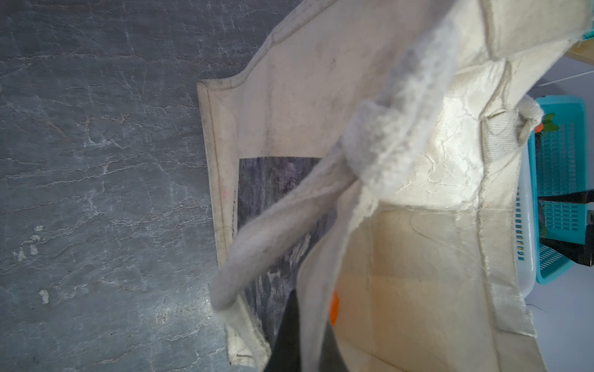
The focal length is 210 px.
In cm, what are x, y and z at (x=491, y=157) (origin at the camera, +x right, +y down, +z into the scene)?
(19.3, -2.4, 21.0)

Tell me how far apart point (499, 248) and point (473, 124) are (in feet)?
0.460

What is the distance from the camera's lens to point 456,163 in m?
0.224

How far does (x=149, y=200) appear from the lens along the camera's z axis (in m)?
0.256

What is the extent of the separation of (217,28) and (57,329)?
38.1 cm

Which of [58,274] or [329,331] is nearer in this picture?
[329,331]

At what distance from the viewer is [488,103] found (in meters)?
0.176

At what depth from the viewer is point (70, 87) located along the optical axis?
0.743 feet

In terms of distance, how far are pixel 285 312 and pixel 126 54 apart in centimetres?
32.0

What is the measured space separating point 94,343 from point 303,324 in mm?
321

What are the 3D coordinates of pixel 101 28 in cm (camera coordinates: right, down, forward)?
(-22.5, -16.4, 23.5)

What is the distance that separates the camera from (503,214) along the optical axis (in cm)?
23.1

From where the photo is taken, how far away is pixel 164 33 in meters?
0.258

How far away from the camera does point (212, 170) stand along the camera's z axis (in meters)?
0.281

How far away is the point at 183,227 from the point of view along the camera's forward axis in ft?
0.888

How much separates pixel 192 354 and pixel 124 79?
1.099 feet

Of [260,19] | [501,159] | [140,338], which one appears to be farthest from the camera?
[260,19]

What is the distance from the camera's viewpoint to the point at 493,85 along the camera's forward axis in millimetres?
160

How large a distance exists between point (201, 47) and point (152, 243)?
0.796 feet

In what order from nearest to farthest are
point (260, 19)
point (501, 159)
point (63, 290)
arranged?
1. point (501, 159)
2. point (63, 290)
3. point (260, 19)

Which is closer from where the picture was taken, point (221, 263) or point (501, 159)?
point (501, 159)

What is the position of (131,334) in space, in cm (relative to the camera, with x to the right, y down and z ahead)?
(-20.6, 17.1, 25.2)

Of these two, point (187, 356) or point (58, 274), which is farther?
point (187, 356)
